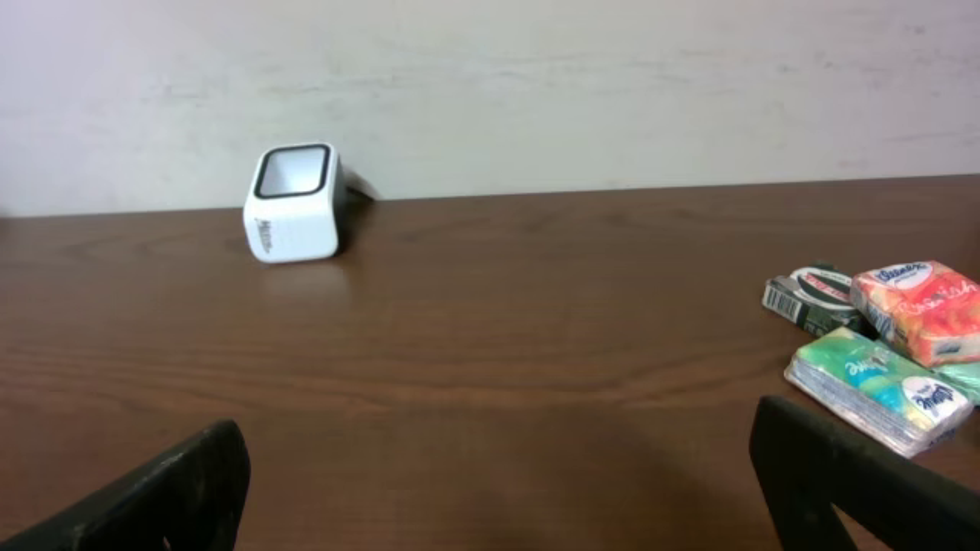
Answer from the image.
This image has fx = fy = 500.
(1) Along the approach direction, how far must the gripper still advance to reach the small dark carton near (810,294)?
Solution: ~10.0 inches
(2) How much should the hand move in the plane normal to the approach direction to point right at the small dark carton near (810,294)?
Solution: 9.3 inches right; 3.7 inches down
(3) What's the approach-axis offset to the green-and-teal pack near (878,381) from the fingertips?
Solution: ~6.1 inches
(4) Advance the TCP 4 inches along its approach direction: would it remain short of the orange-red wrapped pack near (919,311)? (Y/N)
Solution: Y
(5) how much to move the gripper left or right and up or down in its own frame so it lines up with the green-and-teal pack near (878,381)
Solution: 8.6 inches right; 3.9 inches down
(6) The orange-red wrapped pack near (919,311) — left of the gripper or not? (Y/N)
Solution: N
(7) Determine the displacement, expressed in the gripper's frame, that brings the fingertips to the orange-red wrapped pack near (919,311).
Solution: 10.3 inches right; 2.9 inches down; 7.6 inches forward
